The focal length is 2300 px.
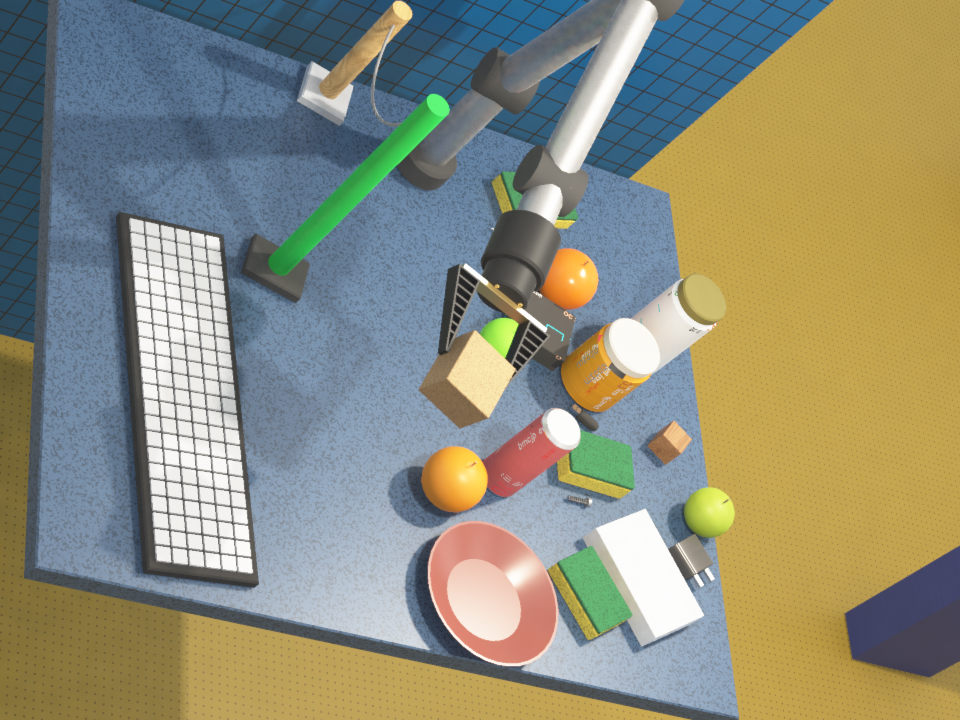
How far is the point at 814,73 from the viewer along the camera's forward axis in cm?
505.4

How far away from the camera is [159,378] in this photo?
8.062ft

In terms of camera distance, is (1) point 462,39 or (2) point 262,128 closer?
(2) point 262,128

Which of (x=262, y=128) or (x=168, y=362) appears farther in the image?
(x=262, y=128)

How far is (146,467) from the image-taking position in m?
2.395

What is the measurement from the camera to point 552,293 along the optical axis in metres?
2.848

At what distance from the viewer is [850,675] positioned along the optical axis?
419.1cm

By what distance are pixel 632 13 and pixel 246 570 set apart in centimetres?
71.8

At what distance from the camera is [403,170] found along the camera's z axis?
2.839 meters

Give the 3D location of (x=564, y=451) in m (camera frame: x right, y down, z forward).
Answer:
(0.095, 0.103, 2.595)

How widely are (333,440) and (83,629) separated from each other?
895 mm

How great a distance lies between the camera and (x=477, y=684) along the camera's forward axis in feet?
12.083

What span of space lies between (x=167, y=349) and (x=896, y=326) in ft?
8.510

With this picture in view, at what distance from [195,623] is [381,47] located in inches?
42.32

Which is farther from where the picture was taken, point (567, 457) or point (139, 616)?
point (139, 616)

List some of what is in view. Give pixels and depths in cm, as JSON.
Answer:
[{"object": "plate", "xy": [493, 593], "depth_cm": 259.8}, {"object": "cube", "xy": [669, 442], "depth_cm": 284.4}]

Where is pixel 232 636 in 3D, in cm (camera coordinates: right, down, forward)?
(-37.2, 41.6, 345.8)

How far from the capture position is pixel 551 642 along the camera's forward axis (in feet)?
8.482
